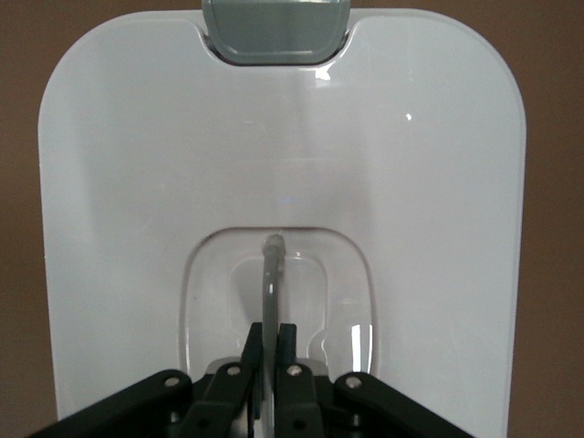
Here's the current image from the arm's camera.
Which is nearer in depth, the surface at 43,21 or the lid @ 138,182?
The lid @ 138,182.
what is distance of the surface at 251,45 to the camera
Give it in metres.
0.148 m.
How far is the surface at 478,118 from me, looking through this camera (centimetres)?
15.4 cm.
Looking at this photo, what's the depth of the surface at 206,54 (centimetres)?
15.3 cm.
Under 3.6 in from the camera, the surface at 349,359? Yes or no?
No.
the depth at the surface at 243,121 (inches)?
6.2 in.
